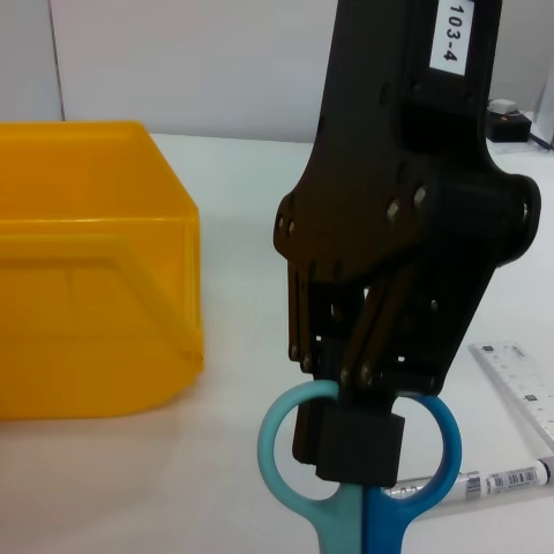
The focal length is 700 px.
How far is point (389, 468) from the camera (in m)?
0.18
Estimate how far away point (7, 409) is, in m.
0.37
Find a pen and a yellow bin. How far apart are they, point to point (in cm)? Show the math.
Pen: pixel (472, 485), depth ≈ 32.5 cm
Yellow bin: pixel (21, 256), depth ≈ 30.7 cm
Gap across the image ≈ 22.8 cm
Depth gap = 32.5 - 30.7 = 1.8 cm
Total distance = √(gap across the image² + depth gap²) = √(22.8² + 1.8²) = 22.9 cm
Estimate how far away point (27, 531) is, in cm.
32.0
